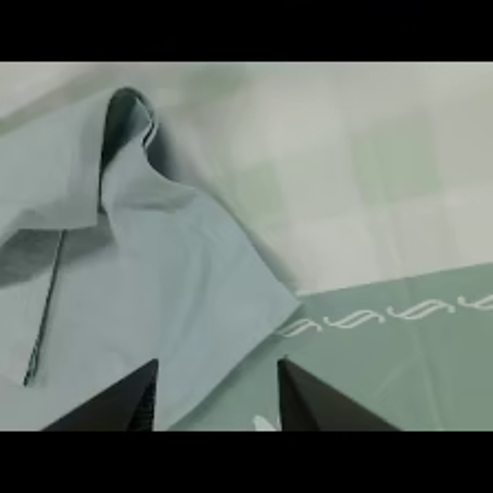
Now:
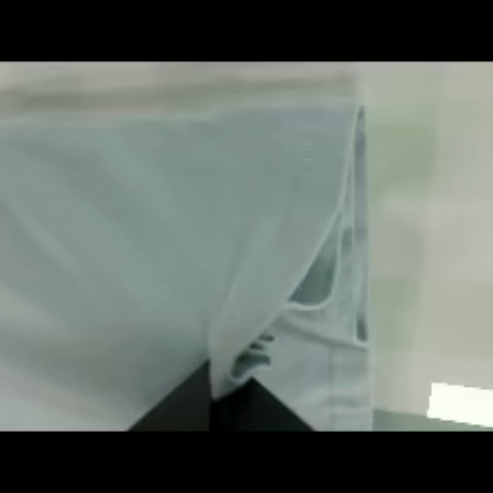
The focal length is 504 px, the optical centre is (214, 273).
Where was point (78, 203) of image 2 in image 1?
out of view
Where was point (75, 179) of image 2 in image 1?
out of view
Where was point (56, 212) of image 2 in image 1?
out of view
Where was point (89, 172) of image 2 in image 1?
out of view
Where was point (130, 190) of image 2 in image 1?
out of view
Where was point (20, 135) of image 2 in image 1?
out of view
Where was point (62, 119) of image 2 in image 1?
out of view
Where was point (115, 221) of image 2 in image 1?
out of view
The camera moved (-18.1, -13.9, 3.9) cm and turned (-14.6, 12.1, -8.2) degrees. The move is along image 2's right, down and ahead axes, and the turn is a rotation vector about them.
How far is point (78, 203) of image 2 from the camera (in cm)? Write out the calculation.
In image 1: out of view, so can't triangulate
Depth ≈ 27.5 cm
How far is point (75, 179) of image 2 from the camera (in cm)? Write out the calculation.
In image 1: out of view, so can't triangulate
Depth ≈ 27.1 cm
